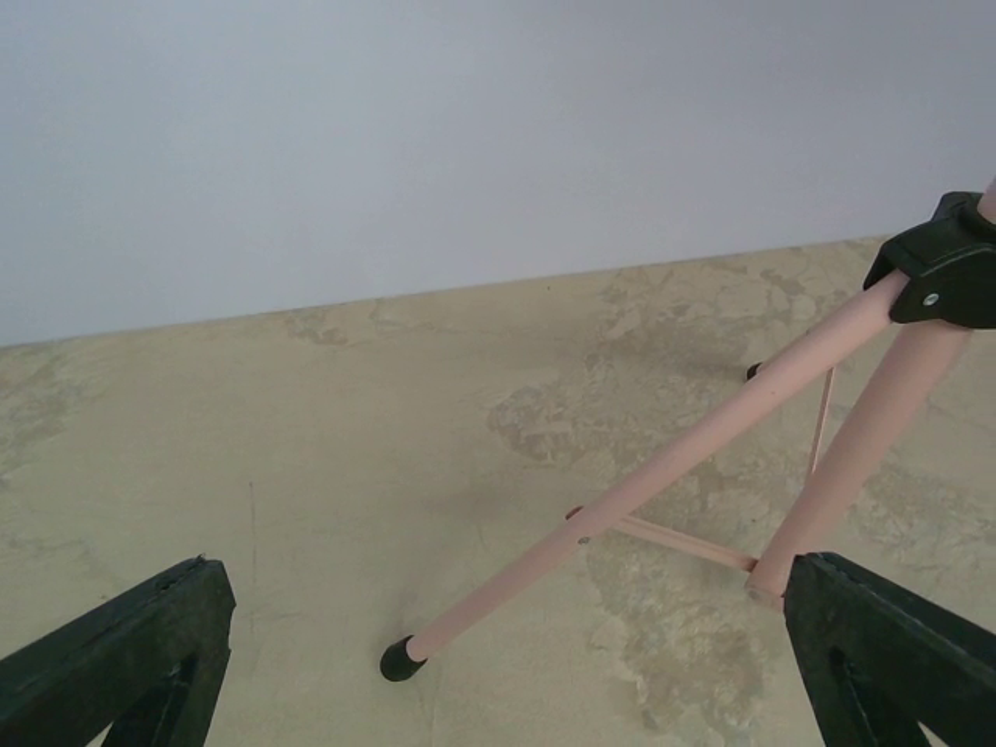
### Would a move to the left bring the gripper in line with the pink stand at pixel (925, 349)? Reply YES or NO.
NO.

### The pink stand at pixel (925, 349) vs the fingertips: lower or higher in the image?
Higher.

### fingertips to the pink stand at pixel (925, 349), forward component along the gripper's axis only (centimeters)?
11.8 centimeters.

